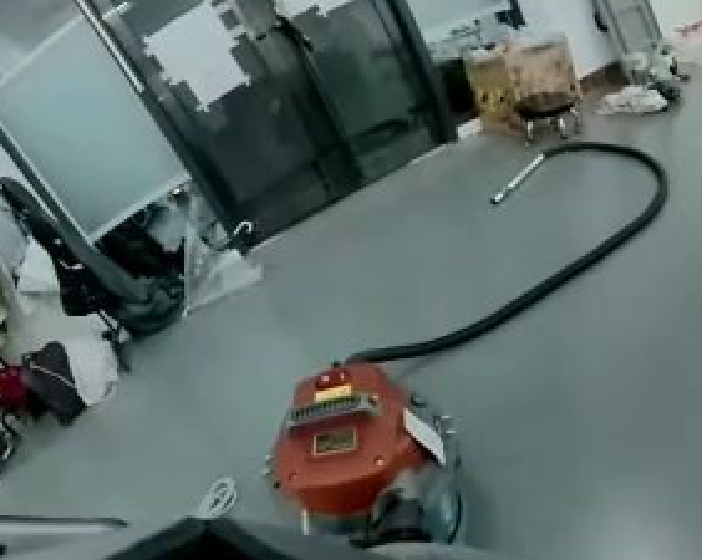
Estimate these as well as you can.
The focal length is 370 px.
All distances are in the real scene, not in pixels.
The distance of the spot at pixel (444, 16) from the spot at pixel (165, 192) is about 230 centimetres.
Of the spot at pixel (436, 558) and the spot at pixel (267, 237), the one sitting further away is the spot at pixel (267, 237).
Along the camera's viewing axis, the spot at pixel (444, 16) is 257 centimetres out.
The camera sees the spot at pixel (165, 192) at a depth of 223 centimetres.
Looking through the camera, the spot at pixel (294, 247) is about 229 centimetres away.
Measured from the camera, the spot at pixel (98, 118) is 190 centimetres away.
